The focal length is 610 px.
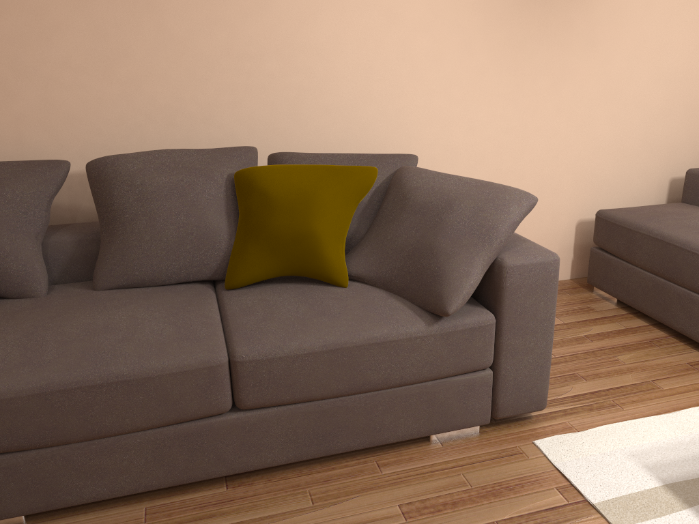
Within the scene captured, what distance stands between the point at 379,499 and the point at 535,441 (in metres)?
0.71

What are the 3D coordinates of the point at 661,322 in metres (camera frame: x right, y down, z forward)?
(1.73, 0.33, 3.35)

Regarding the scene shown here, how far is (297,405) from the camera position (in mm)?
2212

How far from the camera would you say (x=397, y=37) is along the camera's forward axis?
3.34 meters

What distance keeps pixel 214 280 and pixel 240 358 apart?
83 cm

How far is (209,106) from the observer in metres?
3.18

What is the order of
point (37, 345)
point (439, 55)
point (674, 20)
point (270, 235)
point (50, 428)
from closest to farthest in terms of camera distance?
1. point (50, 428)
2. point (37, 345)
3. point (270, 235)
4. point (439, 55)
5. point (674, 20)

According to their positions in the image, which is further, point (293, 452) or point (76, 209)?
point (76, 209)

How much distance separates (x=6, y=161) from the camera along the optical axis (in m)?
2.77

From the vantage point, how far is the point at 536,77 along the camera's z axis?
11.9 ft

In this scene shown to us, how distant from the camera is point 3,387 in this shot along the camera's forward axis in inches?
75.0

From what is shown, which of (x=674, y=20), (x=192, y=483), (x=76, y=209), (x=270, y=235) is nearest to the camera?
(x=192, y=483)

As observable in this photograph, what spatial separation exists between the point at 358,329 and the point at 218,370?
513 mm

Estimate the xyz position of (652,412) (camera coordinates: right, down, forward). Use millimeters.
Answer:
(1313, 653, 2626)

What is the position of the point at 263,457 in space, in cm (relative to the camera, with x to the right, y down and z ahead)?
(-32, 72, 223)

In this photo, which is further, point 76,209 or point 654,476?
point 76,209

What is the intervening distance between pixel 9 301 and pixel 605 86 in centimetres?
352

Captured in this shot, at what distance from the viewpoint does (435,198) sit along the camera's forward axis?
2.49 m

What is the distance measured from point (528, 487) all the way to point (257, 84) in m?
2.33

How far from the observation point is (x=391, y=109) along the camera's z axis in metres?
3.46

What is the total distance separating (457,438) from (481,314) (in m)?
0.55

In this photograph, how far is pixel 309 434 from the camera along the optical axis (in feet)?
7.41

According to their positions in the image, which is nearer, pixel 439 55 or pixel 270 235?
pixel 270 235
